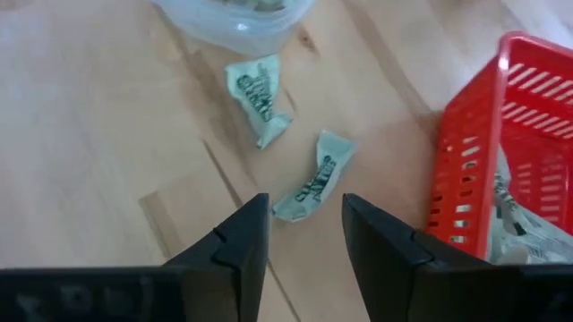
what's the side-to-side gap from the fingers to the crumpled wrapper at (315, 179)
[inches]
0.2 to the right

gripper has to go left to reach the red basket at (474, 152)? True or false?
False

If the gripper moves 2 inches in the direction it points, is it still short of the red basket at (474, 152), or not? True or false?
False

How far is the crumpled wrapper at (315, 179) in front of your fingers, counting only the direction they point (inches)?
1.8

